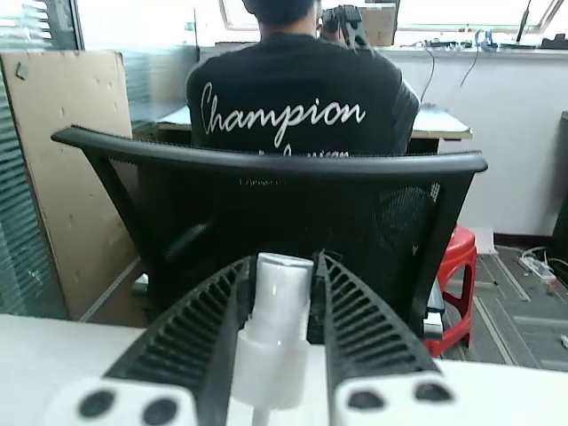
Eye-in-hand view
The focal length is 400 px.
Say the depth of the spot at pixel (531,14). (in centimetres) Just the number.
183.6
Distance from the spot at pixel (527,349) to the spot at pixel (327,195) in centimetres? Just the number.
134.0
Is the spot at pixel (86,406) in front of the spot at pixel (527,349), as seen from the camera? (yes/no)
Yes.
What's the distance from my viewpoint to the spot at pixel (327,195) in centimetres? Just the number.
45.5
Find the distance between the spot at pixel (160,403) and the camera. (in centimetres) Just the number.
7.5
